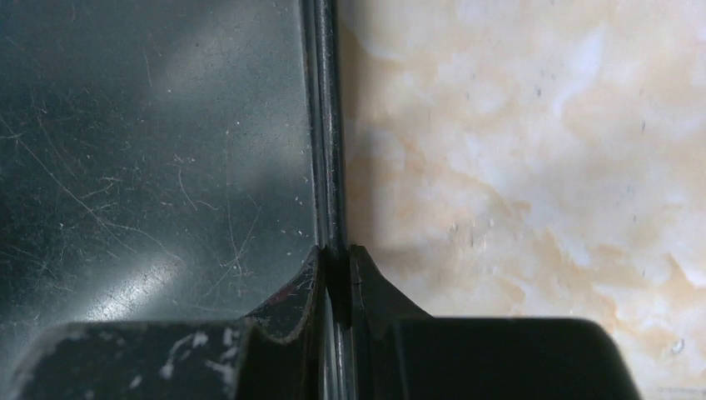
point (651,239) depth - 13cm
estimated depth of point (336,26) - 13cm
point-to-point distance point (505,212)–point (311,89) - 9cm
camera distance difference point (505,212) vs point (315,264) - 2cm
